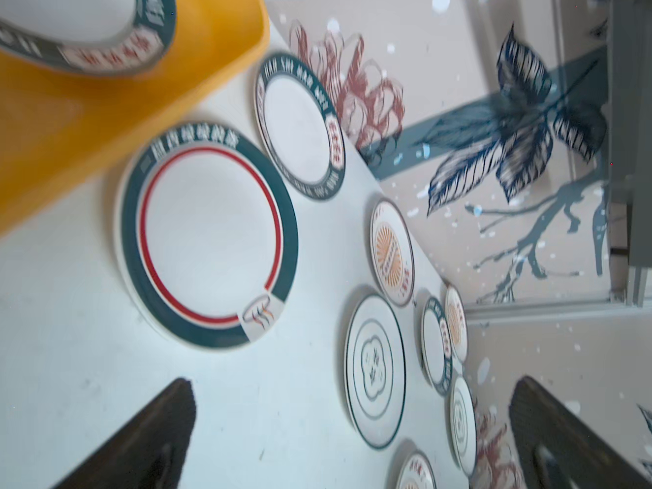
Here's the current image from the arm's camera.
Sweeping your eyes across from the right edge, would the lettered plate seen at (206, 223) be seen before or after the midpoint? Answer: After
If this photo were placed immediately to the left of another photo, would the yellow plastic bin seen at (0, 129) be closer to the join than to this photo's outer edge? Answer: No
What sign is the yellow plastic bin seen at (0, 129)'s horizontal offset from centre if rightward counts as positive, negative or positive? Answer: Negative
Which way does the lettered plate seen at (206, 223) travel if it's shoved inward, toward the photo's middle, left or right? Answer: Right
